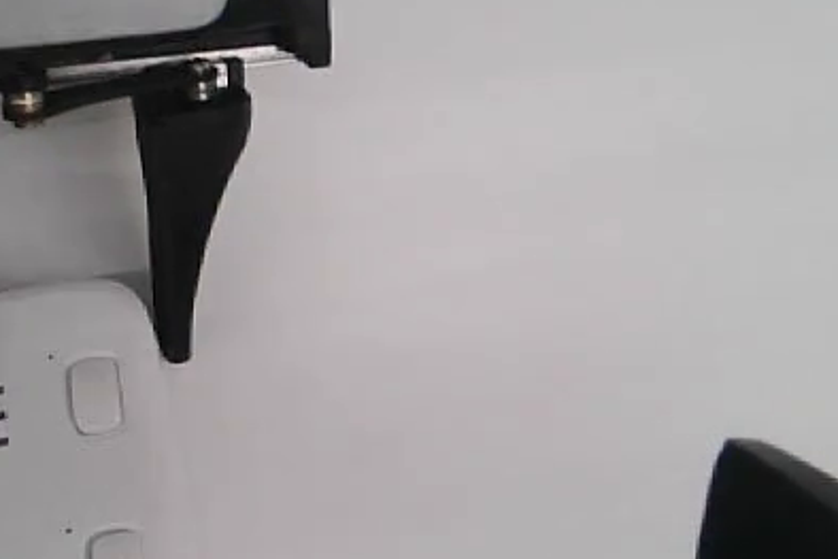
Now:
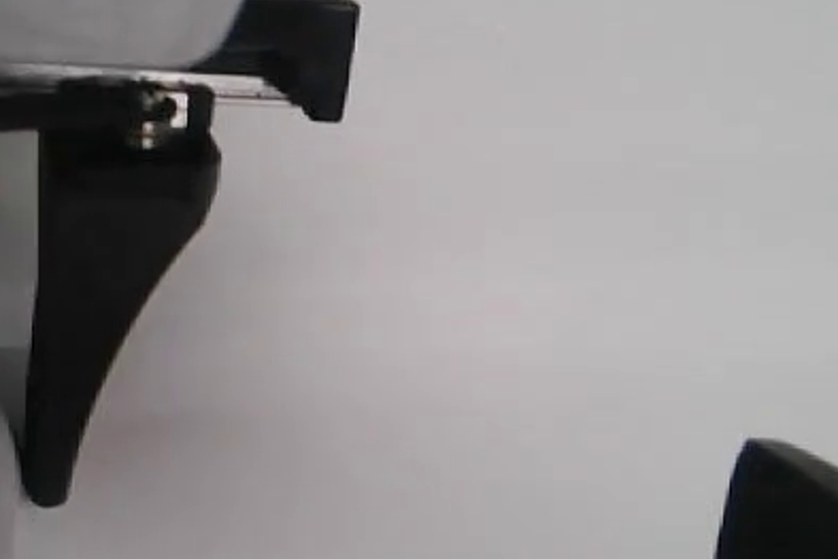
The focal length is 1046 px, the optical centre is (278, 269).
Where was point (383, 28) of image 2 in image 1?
[377, 4]
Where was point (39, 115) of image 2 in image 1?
[132, 87]
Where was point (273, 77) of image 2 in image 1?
[282, 44]
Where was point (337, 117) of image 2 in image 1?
[326, 63]
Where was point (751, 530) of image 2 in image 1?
on the gripper
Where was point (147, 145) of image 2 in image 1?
[203, 98]
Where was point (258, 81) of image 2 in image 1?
[272, 48]
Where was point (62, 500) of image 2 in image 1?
[188, 354]
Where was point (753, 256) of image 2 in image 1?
[686, 127]
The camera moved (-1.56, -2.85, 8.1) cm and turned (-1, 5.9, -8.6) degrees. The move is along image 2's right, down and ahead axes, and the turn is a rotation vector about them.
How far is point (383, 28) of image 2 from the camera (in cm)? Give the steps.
In image 1: (377, 4)
Lens distortion: small
Without the rotation = (377, 4) rotated by (1, -5.9, 8.6) degrees = (309, -4)
Parallax in x = 309 - 383 = -74 px
Pixels from centre = 309 - 278 = 31 px
Depth = (focal length * move right - pixels from centre * move ahead) / parallax = (1046 * (-1.56) - 31 * 8.1) / (-74) = (-1631.76 - 251.1) / (-74) = -1882.86 / (-74) = 25.4 cm
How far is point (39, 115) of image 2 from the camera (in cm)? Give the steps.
In image 1: (132, 87)
Lens distortion: small
Without the rotation = (132, 87) rotated by (1, -5.9, 8.6) degrees = (51, 36)
Parallax in y = 36 - 115 = -79 px
Pixels from centre = 36 - 269 = -233 px
Depth = (focal length * move down - pixels from centre * move ahead) / parallax = (1046 * (-2.85) - (-233) * 8.1) / (-79) = (-2981.1 - (-1887.3)) / (-79) = -1093.8 / (-79) = 13.8 cm
